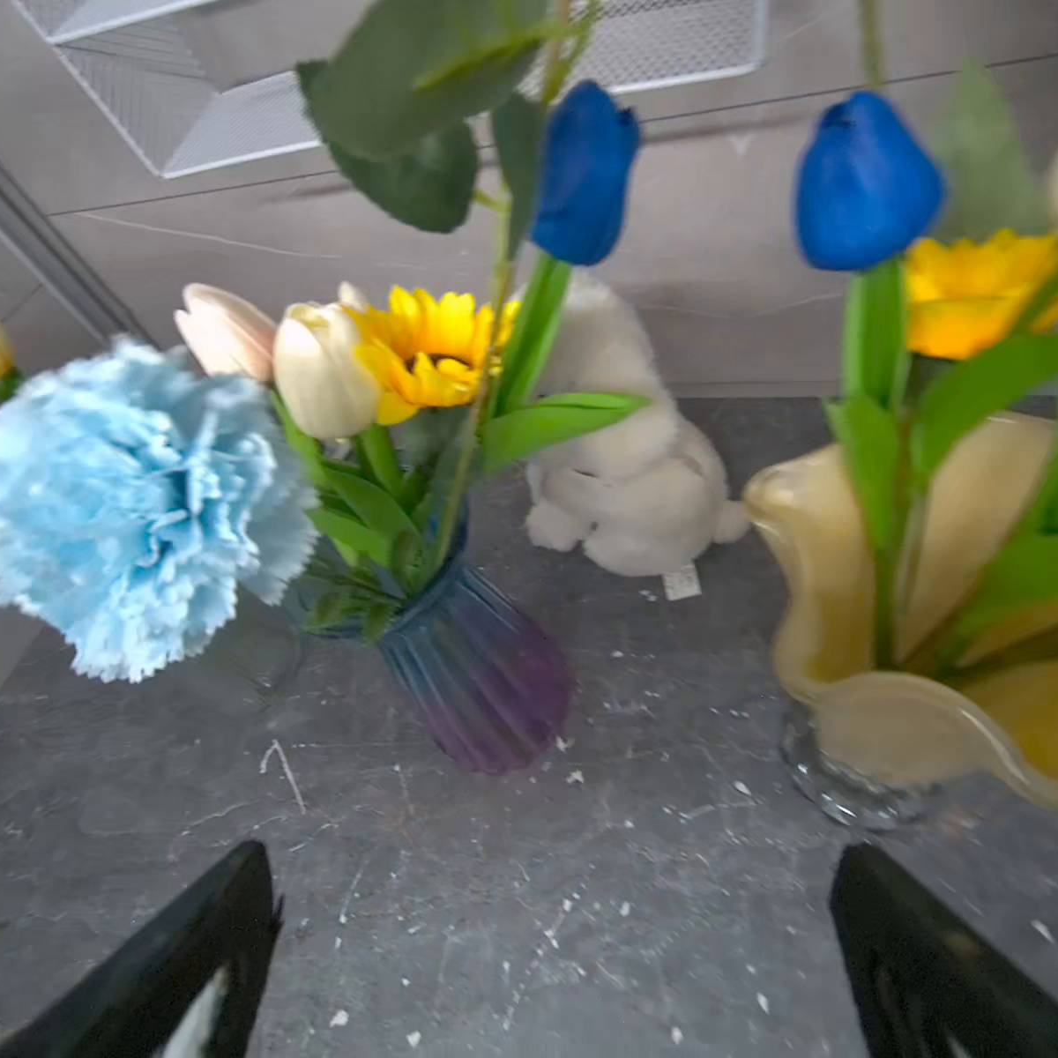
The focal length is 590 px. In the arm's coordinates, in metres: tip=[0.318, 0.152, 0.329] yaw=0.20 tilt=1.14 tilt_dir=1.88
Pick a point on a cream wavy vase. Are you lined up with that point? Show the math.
Cream wavy vase: at (941, 726)
Going straight down, the gripper lands at: (683, 982)
Gap right in the picture ≈ 0.101 m
Gap up in the picture ≈ 0.053 m
Picture right, in the arm's axes = (cos(yaw), sin(yaw)) = (cos(0.20), sin(0.20)) = (0.980, 0.199)
Picture up, in the arm's axes = (-sin(yaw), cos(yaw)) = (-0.199, 0.980)
Move = gap right · picture right + gap up · picture up = 0.101 · (0.980, 0.199) + 0.053 · (-0.199, 0.980) = (0.088, 0.072) m
Goal = tip + move = (0.318, 0.152) + (0.088, 0.072) = (0.406, 0.224) m
Length of the move = √(0.088² + 0.072²) = 0.114 m
Lined up (within 0.02 m)? 0.114 ≥ 0.02, so no
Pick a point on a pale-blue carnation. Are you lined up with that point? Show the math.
Pale-blue carnation: at (137, 505)
Going straight down, the gripper lands at: (683, 982)
Gap right in the picture ≈ -0.084 m
Gap up in the picture ≈ 0.059 m
Picture right, in the arm's axes = (cos(yaw), sin(yaw)) = (cos(0.20), sin(0.20)) = (0.980, 0.199)
Picture up, in the arm's axes = (-sin(yaw), cos(yaw)) = (-0.199, 0.980)
Move = gap right · picture right + gap up · picture up = -0.084 · (0.980, 0.199) + 0.059 · (-0.199, 0.980) = (-0.094, 0.041) m
Goal = tip + move = (0.318, 0.152) + (-0.094, 0.041) = (0.224, 0.193) m
Length of the move = √((-0.094)² + 0.041²) = 0.103 m
Lined up (within 0.02 m)? 0.103 ≥ 0.02, so no
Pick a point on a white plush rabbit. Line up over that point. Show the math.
White plush rabbit: at (619, 475)
Going straight down, the gripper lands at: (683, 982)
Gap right in the picture ≈ -0.005 m
Gap up in the picture ≈ 0.222 m
Picture right, in the arm's axes = (cos(yaw), sin(yaw)) = (cos(0.20), sin(0.20)) = (0.980, 0.199)
Picture up, in the arm's axes = (-sin(yaw), cos(yaw)) = (-0.199, 0.980)
Move = gap right · picture right + gap up · picture up = -0.005 · (0.980, 0.199) + 0.222 · (-0.199, 0.980) = (-0.049, 0.217) m
Goal = tip + move = (0.318, 0.152) + (-0.049, 0.217) = (0.269, 0.369) m
Length of the move = √((-0.049)² + 0.217²) = 0.222 m
Lined up already (within 0.02 m)? 0.222 ≥ 0.02, so no
